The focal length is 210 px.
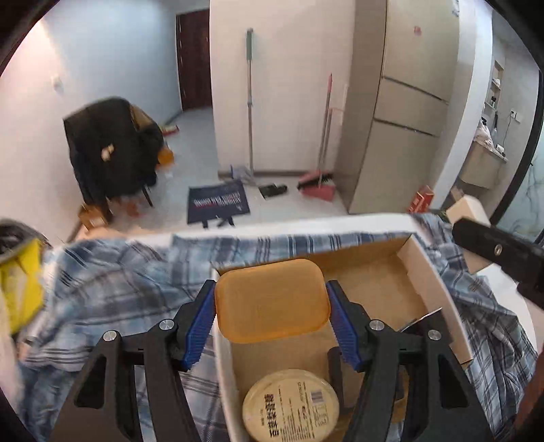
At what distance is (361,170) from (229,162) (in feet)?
3.291

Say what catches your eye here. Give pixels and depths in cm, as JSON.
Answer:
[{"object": "round tub", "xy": [291, 405], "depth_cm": 10.7}, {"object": "cardboard box", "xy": [439, 289], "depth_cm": 17.6}, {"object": "orange soap box", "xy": [272, 301], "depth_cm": 10.6}]

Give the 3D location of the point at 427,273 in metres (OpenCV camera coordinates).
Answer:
(0.187, 0.053, 0.195)

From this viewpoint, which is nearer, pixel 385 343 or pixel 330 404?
pixel 385 343

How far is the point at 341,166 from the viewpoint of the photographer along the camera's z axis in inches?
57.97

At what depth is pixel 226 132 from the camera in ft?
4.584

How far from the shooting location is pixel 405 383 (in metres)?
0.139

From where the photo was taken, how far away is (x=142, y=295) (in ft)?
0.635

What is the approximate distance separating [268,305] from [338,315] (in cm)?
3.7

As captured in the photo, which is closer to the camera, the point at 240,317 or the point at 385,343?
the point at 385,343

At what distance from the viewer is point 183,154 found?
2.039 m

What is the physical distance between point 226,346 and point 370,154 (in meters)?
1.212

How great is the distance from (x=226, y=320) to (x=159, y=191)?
1.777 meters

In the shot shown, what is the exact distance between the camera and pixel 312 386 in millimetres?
117

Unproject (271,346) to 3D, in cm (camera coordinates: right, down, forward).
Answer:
(-0.1, 11.3, 17.9)

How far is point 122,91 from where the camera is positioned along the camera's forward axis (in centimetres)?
153.9

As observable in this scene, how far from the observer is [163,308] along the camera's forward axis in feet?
0.641

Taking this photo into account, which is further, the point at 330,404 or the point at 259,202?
the point at 259,202
